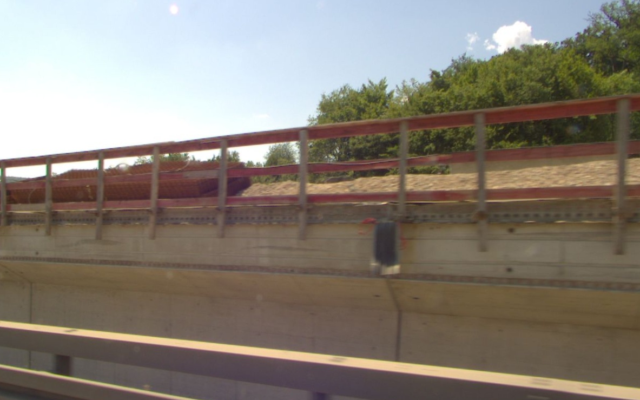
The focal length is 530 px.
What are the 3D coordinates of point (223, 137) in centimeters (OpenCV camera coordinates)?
(-178, -111, 971)

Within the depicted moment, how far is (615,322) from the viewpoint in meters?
8.24

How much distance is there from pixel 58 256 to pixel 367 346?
23.7ft

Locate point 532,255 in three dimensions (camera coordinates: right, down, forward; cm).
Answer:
(291, 76, 788)

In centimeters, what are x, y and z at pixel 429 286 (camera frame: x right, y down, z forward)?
(165, 128, 842)

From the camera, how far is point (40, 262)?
11.8 metres

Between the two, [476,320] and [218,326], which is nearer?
[476,320]

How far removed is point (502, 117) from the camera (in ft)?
26.5

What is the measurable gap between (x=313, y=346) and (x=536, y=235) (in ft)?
14.6

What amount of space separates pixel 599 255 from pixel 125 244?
836 cm

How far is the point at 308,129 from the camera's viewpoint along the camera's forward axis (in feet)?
29.8

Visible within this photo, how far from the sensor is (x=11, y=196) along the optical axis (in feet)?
45.6

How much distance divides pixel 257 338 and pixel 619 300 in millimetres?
6189

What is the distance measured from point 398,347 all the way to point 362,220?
2.48 m

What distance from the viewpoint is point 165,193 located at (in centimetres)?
1163

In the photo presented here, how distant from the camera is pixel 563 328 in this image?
28.5 feet

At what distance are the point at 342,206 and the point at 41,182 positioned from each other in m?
9.38

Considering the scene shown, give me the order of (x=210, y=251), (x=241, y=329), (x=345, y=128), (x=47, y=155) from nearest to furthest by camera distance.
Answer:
1. (x=345, y=128)
2. (x=210, y=251)
3. (x=241, y=329)
4. (x=47, y=155)

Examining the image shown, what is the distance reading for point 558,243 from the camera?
25.5 feet

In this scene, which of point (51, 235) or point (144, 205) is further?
point (51, 235)

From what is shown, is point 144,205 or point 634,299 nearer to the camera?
point 634,299

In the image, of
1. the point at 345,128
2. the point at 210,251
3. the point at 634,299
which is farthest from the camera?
the point at 210,251

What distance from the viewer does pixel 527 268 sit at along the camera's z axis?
311 inches
